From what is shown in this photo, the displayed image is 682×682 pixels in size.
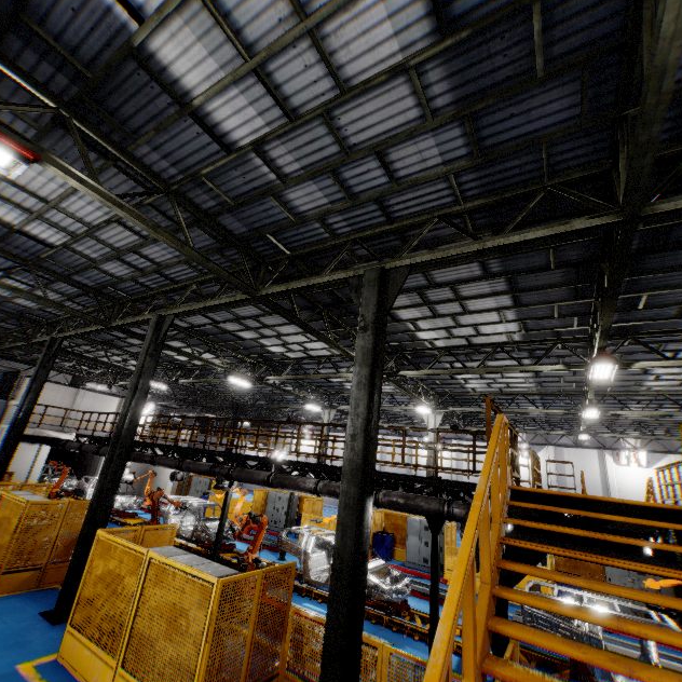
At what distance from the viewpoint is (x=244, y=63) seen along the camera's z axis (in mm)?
4706

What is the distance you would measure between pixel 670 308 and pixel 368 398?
9174 mm

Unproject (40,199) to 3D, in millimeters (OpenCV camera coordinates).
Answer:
(-6969, -3287, 7963)

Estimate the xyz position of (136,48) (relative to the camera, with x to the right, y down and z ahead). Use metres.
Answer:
(-2.81, -4.02, 4.71)

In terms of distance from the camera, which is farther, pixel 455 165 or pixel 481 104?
pixel 455 165

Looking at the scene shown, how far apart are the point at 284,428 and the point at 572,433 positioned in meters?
32.5

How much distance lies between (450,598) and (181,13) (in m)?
6.79

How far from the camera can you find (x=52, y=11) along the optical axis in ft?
14.5

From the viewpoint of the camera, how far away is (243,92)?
5.12 m

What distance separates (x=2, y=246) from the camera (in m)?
10.4

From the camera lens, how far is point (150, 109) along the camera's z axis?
18.2 ft

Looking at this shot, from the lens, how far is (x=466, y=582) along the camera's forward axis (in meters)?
2.67

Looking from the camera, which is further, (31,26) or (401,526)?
(401,526)

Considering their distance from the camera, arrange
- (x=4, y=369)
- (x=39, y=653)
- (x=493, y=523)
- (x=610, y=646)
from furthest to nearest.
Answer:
1. (x=4, y=369)
2. (x=610, y=646)
3. (x=39, y=653)
4. (x=493, y=523)

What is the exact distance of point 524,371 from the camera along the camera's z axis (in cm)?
1201

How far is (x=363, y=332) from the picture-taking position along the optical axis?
6.56m

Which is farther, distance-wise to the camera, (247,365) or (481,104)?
(247,365)

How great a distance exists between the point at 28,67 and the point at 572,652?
377 inches

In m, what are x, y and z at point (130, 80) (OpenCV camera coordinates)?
(-3.16, -3.90, 5.15)

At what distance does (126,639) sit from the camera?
6.04 metres

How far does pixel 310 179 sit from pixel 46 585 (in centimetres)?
1314

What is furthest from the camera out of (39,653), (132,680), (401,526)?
(401,526)

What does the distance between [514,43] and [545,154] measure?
1.81m
